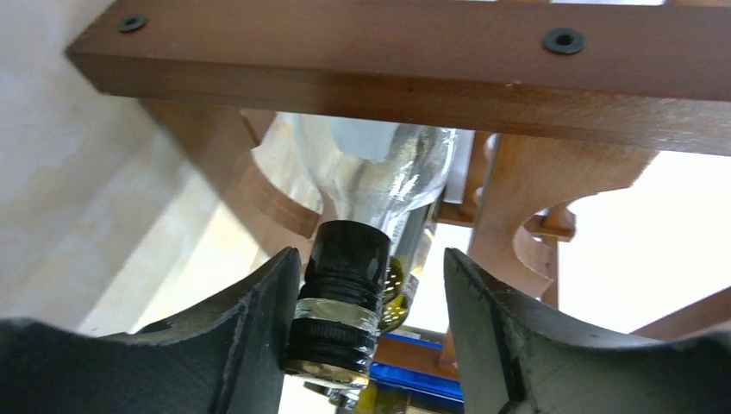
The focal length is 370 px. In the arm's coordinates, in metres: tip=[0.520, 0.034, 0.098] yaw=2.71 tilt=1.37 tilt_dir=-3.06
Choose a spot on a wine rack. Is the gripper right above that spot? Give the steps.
Wine rack: pixel (345, 70)
Where the gripper would land: (201, 235)
Gap right in the image ≈ -0.042 m (measured parallel to the ground, though from here the point appears right of the landing spot)
Gap up in the image ≈ 0.070 m
Image right, in the arm's axes = (cos(yaw), sin(yaw)) = (cos(2.71), sin(2.71)) = (-0.908, 0.418)
Image up, in the arm's axes = (-sin(yaw), cos(yaw)) = (-0.418, -0.908)
Move = gap right × image right + gap up × image up = -0.042 × (-0.908, 0.418) + 0.070 × (-0.418, -0.908) = (0.009, -0.081) m
New position = tip + move = (0.520, 0.034) + (0.009, -0.081) = (0.529, -0.047) m
Distance to move = √(0.009² + (-0.081)²) = 0.081 m
Lined up (within 0.02 m)? 0.081 ≥ 0.02, so no
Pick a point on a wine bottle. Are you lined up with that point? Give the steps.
Wine bottle: pixel (380, 165)
Where the gripper would land: (201, 235)
Gap right in the image ≈ -0.003 m
Gap up in the image ≈ 0.038 m
Image right, in the arm's axes = (cos(yaw), sin(yaw)) = (cos(2.71), sin(2.71)) = (-0.908, 0.418)
Image up, in the arm's axes = (-sin(yaw), cos(yaw)) = (-0.418, -0.908)
Move = gap right × image right + gap up × image up = -0.003 × (-0.908, 0.418) + 0.038 × (-0.418, -0.908) = (-0.013, -0.036) m
New position = tip + move = (0.520, 0.034) + (-0.013, -0.036) = (0.507, -0.002) m
Distance to move = √((-0.013)² + (-0.036)²) = 0.038 m
Lined up (within 0.02 m)? 0.038 ≥ 0.02, so no
